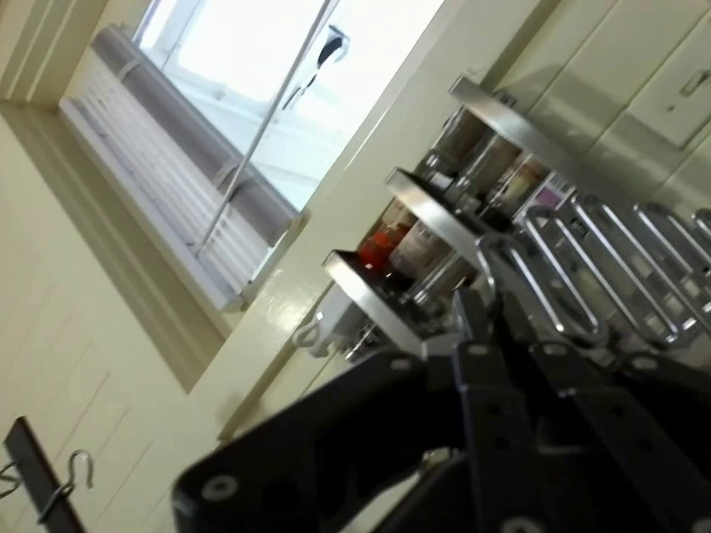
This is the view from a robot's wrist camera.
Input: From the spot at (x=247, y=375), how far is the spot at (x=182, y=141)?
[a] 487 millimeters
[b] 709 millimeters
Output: [a]
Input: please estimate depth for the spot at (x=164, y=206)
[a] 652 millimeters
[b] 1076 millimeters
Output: [b]
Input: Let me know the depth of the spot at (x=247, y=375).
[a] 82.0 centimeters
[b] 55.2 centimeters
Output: [a]
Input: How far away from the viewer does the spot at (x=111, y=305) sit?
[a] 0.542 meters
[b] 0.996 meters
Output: [b]
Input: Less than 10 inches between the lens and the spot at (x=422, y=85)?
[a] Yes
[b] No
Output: [b]
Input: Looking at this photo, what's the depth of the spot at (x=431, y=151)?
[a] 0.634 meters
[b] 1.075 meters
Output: [a]
